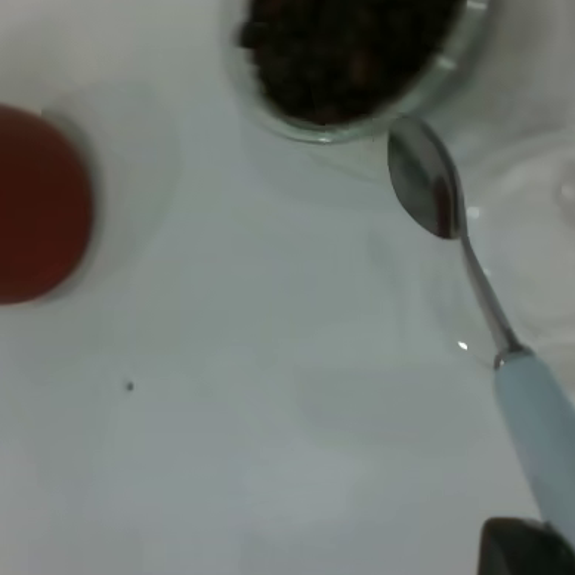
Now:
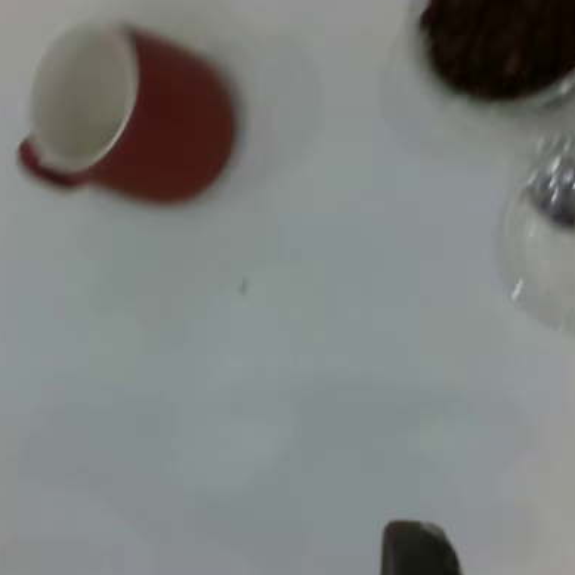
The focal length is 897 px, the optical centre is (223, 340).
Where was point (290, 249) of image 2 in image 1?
[173, 336]
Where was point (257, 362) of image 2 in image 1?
[157, 482]
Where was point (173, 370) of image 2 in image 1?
[67, 500]
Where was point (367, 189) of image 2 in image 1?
[248, 252]
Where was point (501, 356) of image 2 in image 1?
[440, 448]
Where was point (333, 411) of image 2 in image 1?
[251, 537]
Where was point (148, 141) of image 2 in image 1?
out of view
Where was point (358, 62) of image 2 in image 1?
[215, 97]
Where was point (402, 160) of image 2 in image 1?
[283, 210]
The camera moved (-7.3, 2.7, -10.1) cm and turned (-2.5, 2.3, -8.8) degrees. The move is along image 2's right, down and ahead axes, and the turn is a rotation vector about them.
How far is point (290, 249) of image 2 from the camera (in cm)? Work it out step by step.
In image 1: (173, 336)
Lens distortion: small
With the camera's turn undone = (173, 336) rotated by (2.5, -2.3, 8.8) degrees = (141, 286)
Shift in x = 141 − 290 = -149 px
Pixels from centre = 141 − 223 = -82 px
Depth = (focal length × move right − pixels from centre × move ahead) / shift = (897 × (-7.3) − (-82) × (-10.1)) / (-149) = (-6548.1 − 828.2) / (-149) = -7376.3 / (-149) = 49.5 cm
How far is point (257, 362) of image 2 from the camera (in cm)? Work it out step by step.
In image 1: (157, 482)
Lens distortion: small
With the camera's turn undone = (157, 482) rotated by (2.5, -2.3, 8.8) degrees = (103, 428)
Shift in x = 103 − 257 = -154 px
Pixels from centre = 103 − 223 = -120 px
Depth = (focal length × move right − pixels from centre × move ahead) / shift = (897 × (-7.3) − (-120) × (-10.1)) / (-154) = (-6548.1 − 1212) / (-154) = -7760.1 / (-154) = 50.4 cm
